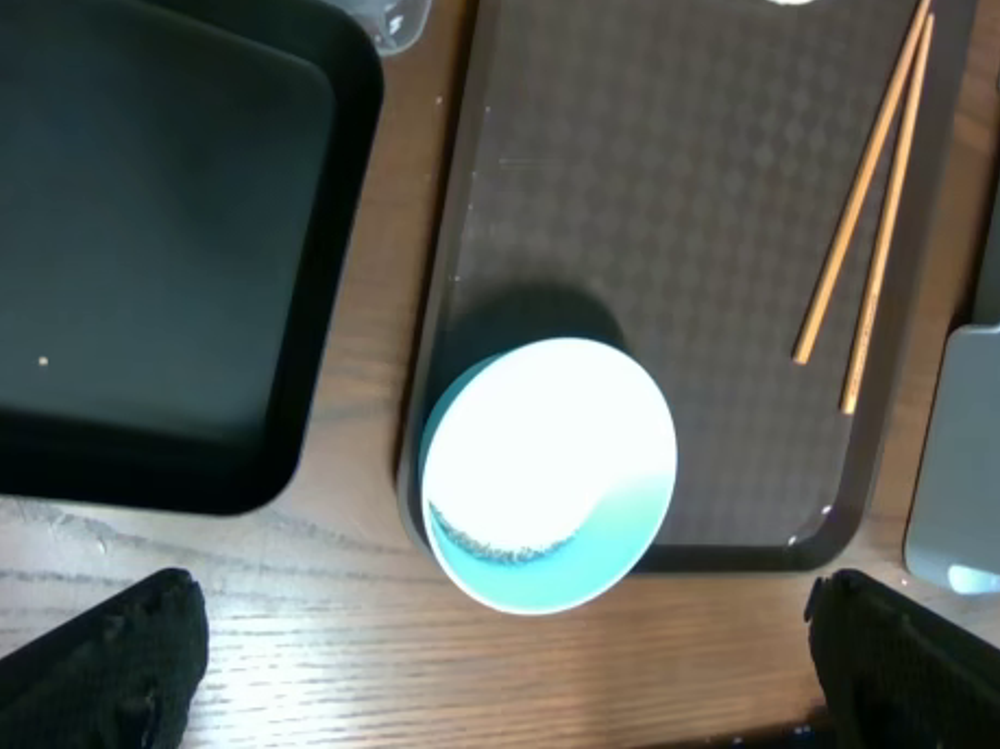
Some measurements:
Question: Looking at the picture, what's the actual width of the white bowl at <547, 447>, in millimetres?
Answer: About 115 millimetres

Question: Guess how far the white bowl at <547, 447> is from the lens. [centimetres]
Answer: About 33.3 centimetres

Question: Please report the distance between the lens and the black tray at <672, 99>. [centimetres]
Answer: About 35.0 centimetres

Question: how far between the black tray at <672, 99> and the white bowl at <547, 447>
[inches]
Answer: About 7.2 inches

